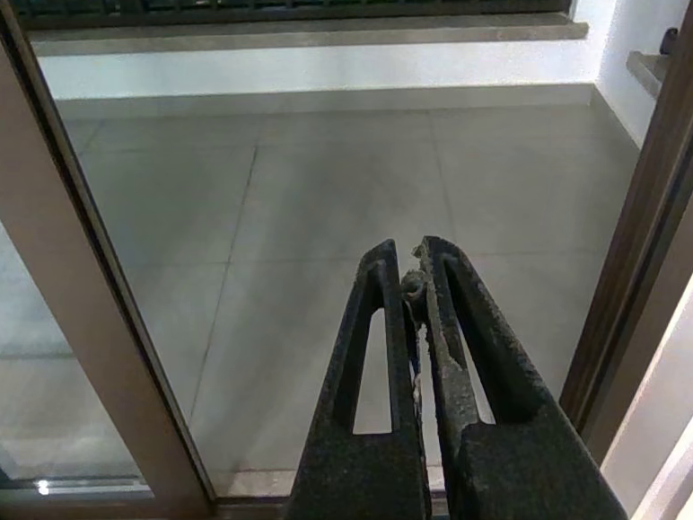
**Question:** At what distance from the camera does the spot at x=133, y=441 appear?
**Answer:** Approximately 82 centimeters.

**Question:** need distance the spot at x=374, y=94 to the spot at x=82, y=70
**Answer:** Approximately 95 centimeters.

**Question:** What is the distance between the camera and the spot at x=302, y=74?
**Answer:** Approximately 190 centimeters.

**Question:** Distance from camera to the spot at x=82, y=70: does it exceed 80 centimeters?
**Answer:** Yes.

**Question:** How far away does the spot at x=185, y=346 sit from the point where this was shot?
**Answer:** Approximately 120 centimeters.

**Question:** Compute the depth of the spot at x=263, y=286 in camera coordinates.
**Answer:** Approximately 131 centimeters.

